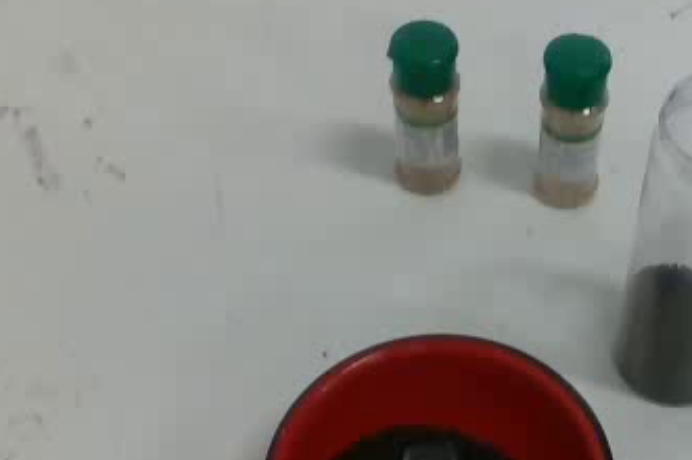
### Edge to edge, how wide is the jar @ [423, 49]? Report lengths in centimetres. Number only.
3.3

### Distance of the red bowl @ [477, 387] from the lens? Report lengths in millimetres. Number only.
608

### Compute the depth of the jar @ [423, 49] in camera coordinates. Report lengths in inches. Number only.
25.7

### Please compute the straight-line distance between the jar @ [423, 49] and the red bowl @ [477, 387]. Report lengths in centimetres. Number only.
18.1

